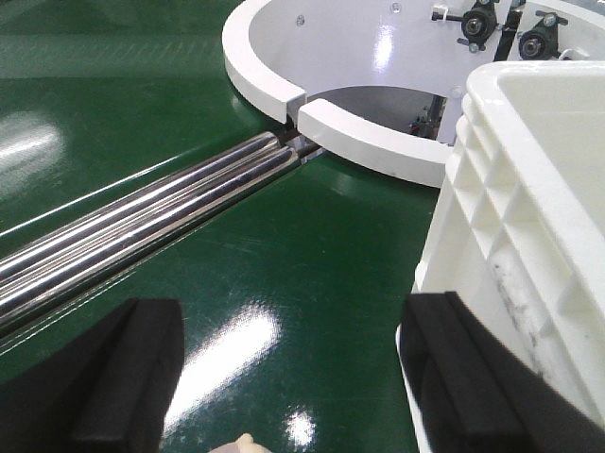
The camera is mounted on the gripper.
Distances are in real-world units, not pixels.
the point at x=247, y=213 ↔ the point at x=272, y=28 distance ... 47.9 cm.
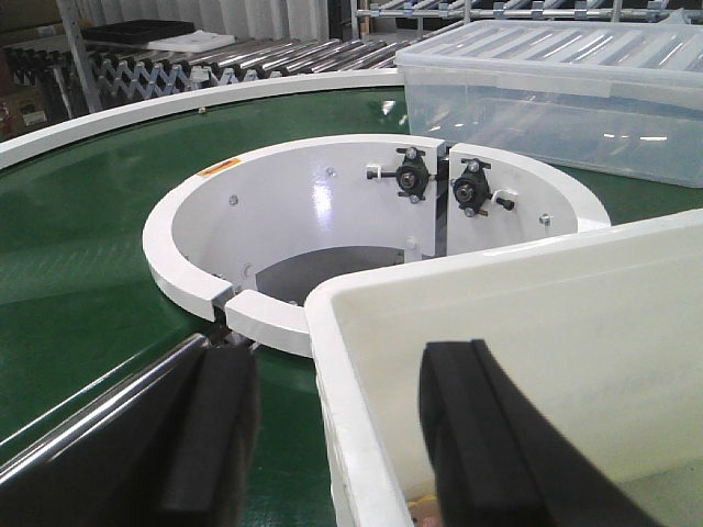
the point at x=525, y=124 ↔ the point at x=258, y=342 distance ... 64.1 cm.
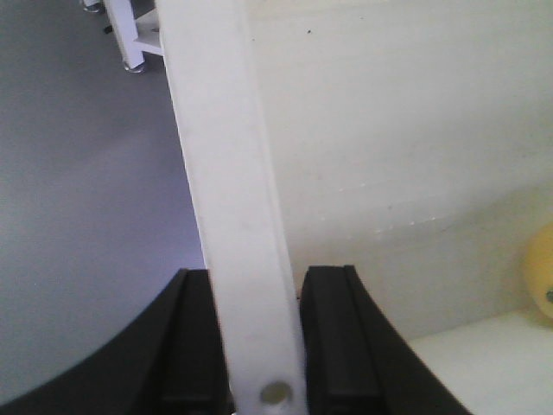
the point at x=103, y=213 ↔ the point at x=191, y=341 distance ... 119.9 cm.
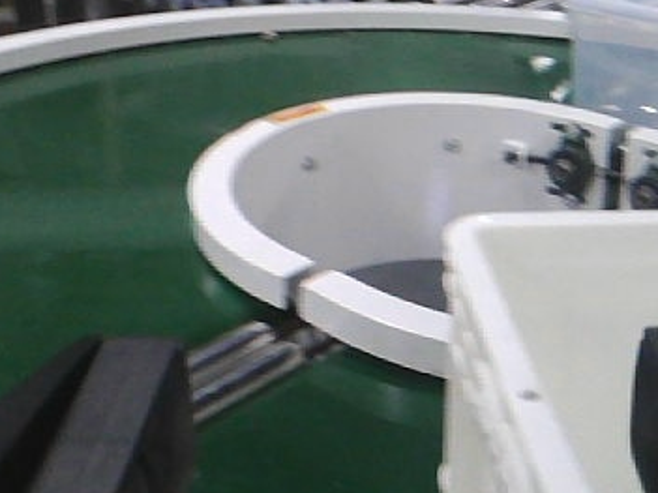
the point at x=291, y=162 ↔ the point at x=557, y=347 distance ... 70.3 cm.
